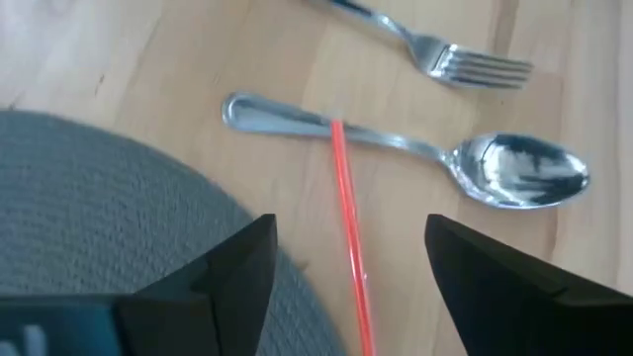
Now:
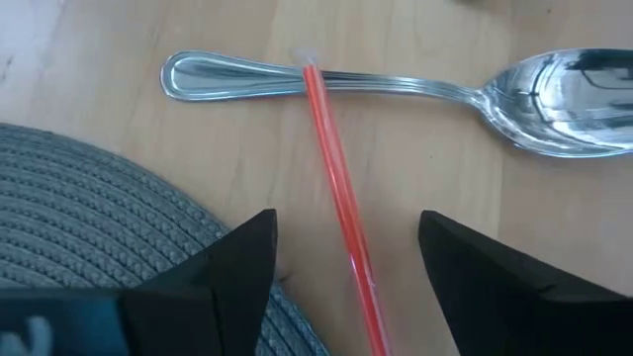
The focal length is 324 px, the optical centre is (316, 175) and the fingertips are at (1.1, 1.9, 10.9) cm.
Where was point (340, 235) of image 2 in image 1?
[345, 242]
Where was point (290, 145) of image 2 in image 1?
[312, 174]
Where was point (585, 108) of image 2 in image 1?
[512, 174]
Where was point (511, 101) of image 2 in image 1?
[468, 163]
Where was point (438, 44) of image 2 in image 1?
[425, 113]
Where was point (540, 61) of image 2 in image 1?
[489, 139]
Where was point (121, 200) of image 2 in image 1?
[185, 197]
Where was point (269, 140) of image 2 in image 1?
[297, 168]
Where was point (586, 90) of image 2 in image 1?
[512, 163]
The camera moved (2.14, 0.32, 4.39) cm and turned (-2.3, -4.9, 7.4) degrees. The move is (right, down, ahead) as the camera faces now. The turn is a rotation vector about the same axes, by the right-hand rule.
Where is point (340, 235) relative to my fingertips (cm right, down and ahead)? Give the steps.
Same point in image 1: (345, 242)
Lens distortion: small
Without the rotation = (345, 242) rotated by (2.3, 4.9, -7.4) degrees = (380, 223)
Disparity in x = 380 - 340 = 40 px
Pixels from centre = 380 - 316 = 64 px
Depth = (focal length * move right - pixels from centre * move ahead) / disparity = (324 * 2.14 - 64 * 4.39) / 40 = (693.36 - 280.96) / 40 = 412.4 / 40 = 10.3 cm
Right of the camera = (x - centre x) * depth / focal length = (340 - 316) * 10.3 / 324 = 0.8 cm
Down from the camera = (y - centre y) * depth / focal length = (235 - 175) * 10.3 / 324 = 1.9 cm
Offset = (right, down, depth) - fingertips = (0.8, 1.9, 10.3) - (1.1, 1.9, 10.9) = (-0.3, 0.0, -0.6) cm
Between the fingers? yes
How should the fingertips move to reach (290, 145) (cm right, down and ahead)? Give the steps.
Same point in image 1: (312, 174)
Lens distortion: small
Without the rotation = (312, 174) rotated by (2.3, 4.9, -7.4) degrees = (339, 160)
Disparity in x = 339 - 290 = 49 px
Pixels from centre = 339 - 316 = 23 px
Depth = (focal length * move right - pixels from centre * move ahead) / disparity = (324 * 2.14 - 23 * 4.39) / 49 = (693.36 - 100.97) / 49 = 592.39 / 49 = 12.1 cm
Right of the camera = (x - centre x) * depth / focal length = (290 - 316) * 12.1 / 324 = -1.0 cm
Down from the camera = (y - centre y) * depth / focal length = (145 - 175) * 12.1 / 324 = -1.1 cm
Offset = (right, down, depth) - fingertips = (-1.0, -1.1, 12.1) - (1.1, 1.9, 10.9) = (-2.1, -3.0, 1.2) cm
Between the fingers? no
